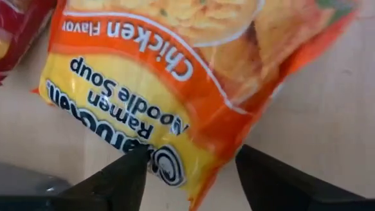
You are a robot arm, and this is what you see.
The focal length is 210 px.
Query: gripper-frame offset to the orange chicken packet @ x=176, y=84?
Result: 8 mm to the left, 38 mm up, 10 mm back
